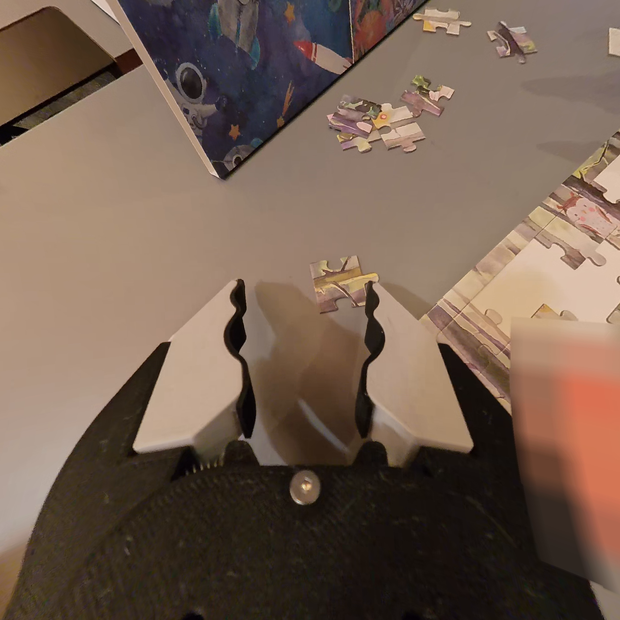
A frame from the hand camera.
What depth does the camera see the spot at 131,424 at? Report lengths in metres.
0.065 metres
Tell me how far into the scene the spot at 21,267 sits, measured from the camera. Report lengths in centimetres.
16.4 centimetres
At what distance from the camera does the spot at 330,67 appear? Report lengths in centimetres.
19.8 centimetres
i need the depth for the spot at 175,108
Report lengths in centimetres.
14.3 centimetres
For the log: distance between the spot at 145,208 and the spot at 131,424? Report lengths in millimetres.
163 millimetres
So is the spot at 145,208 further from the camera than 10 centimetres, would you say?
yes
